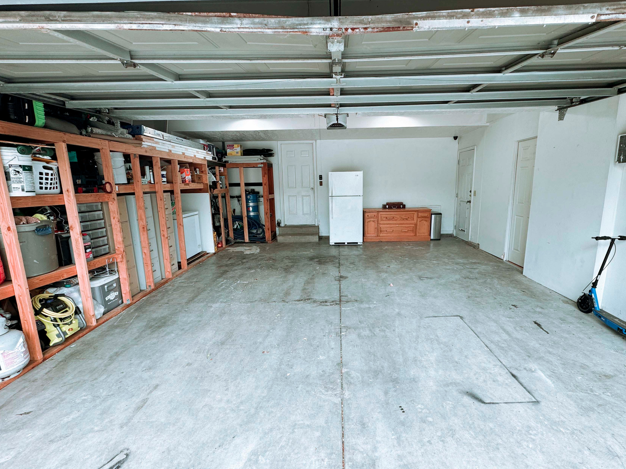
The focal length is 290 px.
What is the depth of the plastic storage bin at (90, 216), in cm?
322.1
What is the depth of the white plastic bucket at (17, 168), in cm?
237.5
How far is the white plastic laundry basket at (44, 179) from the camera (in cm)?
263.5
